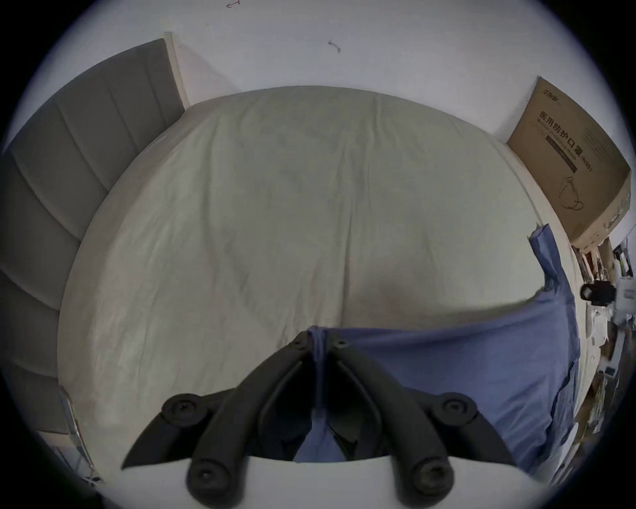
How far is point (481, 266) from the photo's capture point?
0.574ft

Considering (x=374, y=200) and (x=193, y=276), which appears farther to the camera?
(x=374, y=200)

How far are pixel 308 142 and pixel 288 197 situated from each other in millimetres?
134

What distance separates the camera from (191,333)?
136 millimetres

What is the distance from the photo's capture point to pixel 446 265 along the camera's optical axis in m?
0.175

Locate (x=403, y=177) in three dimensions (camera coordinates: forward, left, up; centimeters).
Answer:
(23.8, -12.2, 11.2)

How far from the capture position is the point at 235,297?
0.155m

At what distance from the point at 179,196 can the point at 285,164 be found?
161 mm

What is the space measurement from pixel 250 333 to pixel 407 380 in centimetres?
14.4

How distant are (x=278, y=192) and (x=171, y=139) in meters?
0.412

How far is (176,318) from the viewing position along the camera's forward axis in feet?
0.462

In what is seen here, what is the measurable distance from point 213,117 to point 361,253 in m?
0.517

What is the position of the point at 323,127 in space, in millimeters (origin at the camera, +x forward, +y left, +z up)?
(301, -10, 241)

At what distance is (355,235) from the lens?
7.38 inches

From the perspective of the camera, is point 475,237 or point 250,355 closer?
point 250,355

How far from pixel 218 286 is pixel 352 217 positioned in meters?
0.153

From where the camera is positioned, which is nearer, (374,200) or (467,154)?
(374,200)

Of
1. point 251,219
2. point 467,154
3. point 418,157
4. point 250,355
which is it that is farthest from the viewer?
point 467,154

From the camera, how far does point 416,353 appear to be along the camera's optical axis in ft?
0.468

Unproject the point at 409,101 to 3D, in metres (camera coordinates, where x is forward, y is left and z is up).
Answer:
(0.477, -0.331, 0.558)

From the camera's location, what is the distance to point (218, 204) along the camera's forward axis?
0.671ft

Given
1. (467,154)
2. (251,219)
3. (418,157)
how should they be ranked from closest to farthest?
1. (251,219)
2. (418,157)
3. (467,154)

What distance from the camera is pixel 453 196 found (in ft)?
0.749
